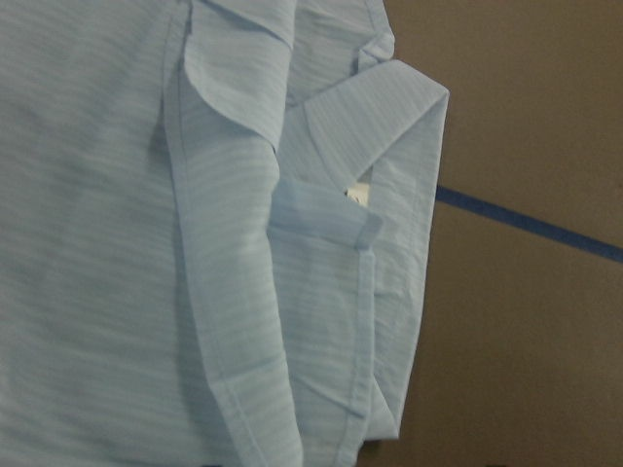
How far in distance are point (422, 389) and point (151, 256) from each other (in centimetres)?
15.1

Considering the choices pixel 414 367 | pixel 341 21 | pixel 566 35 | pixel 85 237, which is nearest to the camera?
pixel 85 237

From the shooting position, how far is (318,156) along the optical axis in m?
0.252

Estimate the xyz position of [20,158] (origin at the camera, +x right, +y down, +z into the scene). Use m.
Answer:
(-0.135, -0.034, 0.207)

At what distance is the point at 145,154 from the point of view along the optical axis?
0.730 feet

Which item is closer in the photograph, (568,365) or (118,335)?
(118,335)

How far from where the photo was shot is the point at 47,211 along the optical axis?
0.204 metres

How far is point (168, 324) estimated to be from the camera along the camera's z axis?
0.206 m

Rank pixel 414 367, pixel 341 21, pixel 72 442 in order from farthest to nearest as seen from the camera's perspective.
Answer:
1. pixel 341 21
2. pixel 414 367
3. pixel 72 442

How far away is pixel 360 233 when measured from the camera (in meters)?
0.244

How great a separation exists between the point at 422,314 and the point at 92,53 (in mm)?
220

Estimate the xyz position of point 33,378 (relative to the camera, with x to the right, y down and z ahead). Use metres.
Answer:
(-0.115, 0.061, 0.186)

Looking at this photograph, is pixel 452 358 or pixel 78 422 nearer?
pixel 78 422

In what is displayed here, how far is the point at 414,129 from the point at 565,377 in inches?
6.62

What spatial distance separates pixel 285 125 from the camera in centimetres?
25.2

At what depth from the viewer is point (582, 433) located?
24.9cm

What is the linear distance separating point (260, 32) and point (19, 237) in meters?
0.162

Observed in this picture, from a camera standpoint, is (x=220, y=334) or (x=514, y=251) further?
(x=514, y=251)

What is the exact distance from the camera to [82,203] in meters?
0.208

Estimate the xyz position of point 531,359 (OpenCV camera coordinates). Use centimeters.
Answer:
(12.4, 7.2, 25.4)

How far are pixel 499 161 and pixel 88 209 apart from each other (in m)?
0.240

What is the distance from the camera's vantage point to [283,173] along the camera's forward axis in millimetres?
243

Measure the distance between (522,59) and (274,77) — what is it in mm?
190
